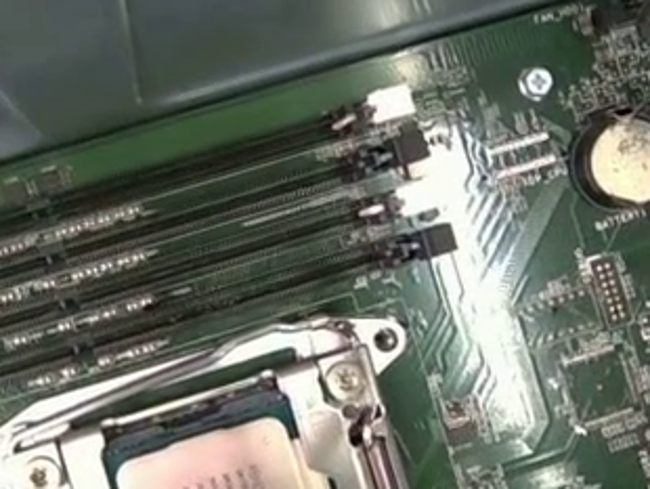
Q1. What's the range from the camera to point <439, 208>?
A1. 19.2 cm.

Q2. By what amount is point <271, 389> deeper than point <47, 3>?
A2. 8.3 cm.

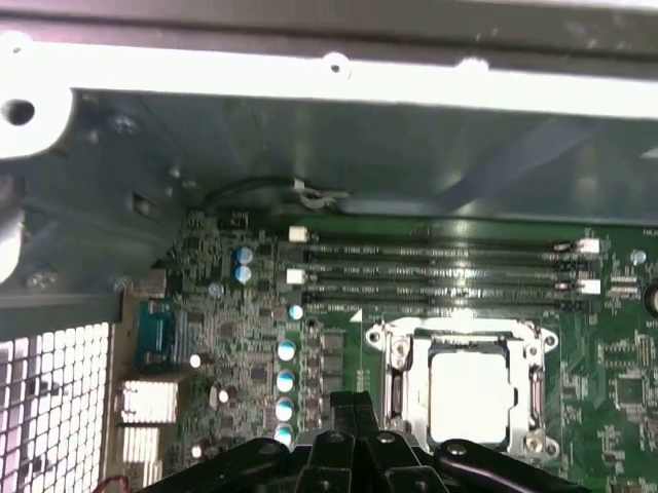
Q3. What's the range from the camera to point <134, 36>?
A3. 6.5 cm.

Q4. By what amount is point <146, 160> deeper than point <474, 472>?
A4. 2.1 cm.

